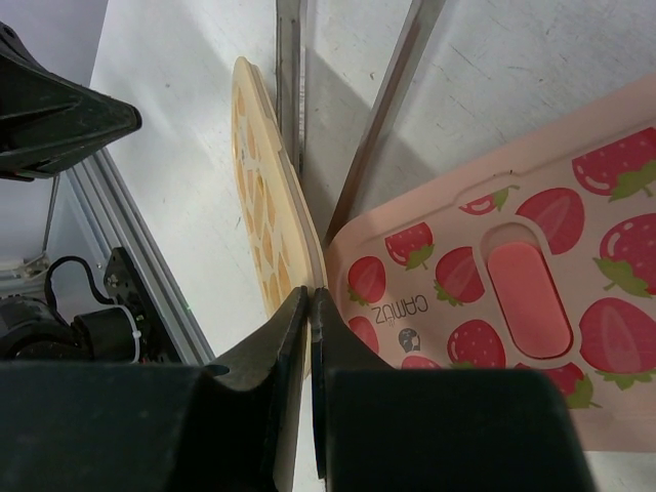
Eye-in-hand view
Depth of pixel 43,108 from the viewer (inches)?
9.3
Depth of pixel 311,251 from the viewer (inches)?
5.9
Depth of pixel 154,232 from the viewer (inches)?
16.1
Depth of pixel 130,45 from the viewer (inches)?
15.6
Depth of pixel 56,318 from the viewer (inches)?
14.4
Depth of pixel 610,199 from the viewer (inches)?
4.5
